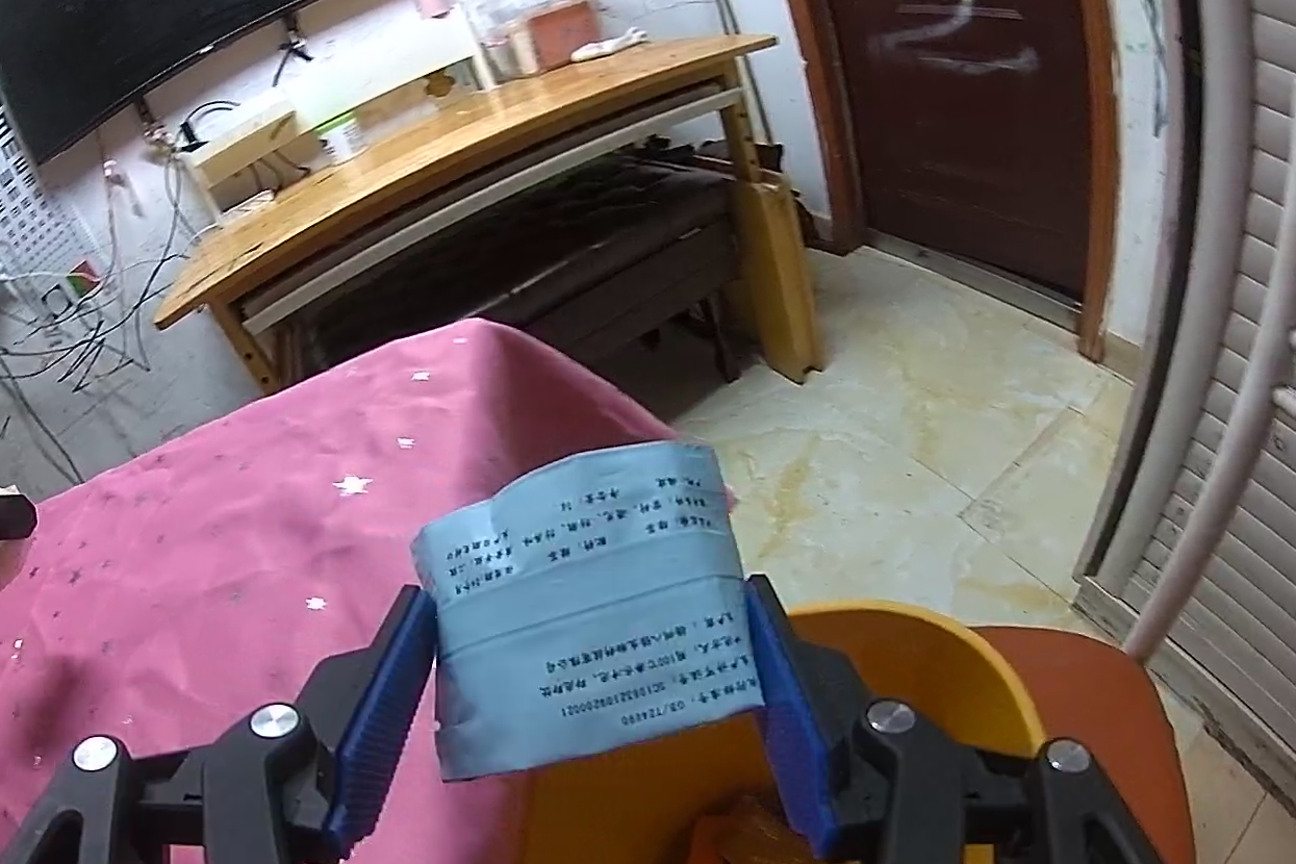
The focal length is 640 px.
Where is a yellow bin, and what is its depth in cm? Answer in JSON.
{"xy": [923, 666], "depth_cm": 25.0}
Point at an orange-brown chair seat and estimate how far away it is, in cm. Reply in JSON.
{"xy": [1090, 697], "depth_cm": 33.4}
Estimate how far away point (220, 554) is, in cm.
24.5
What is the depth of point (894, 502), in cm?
104.8
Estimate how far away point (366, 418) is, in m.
0.28
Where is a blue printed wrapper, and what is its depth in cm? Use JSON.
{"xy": [580, 614], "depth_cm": 10.0}
